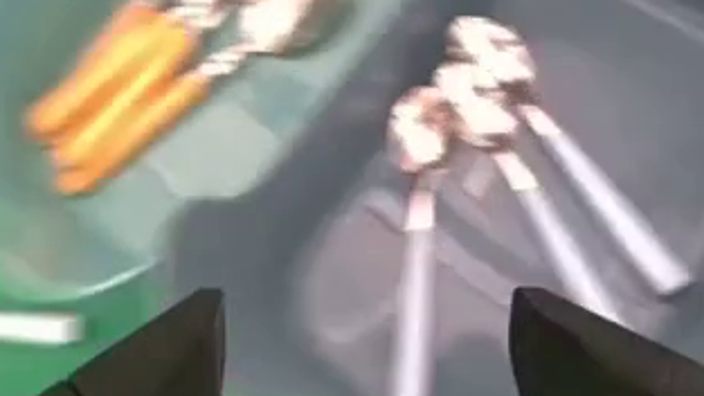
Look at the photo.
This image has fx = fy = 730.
Find the real distance, not the image one, between the spot at pixel <82, 167> and the spot at pixel <97, 237>. 3.8 cm
Compute the depth of the spot at pixel <468, 336> in camera coordinates. 33.1 cm
How far does the camera sit from the spot at pixel <426, 379>? 32.9 cm
Would the spot at pixel <347, 43> be more than 80 cm from the camera in this shot? (Y/N) N
Is the spot at pixel <289, 79> more than 20 cm from where the picture was taken? (Y/N) Y
How much is the distance from the spot at pixel <468, 336> to the spot at pixel <289, 79>? 15.7 cm
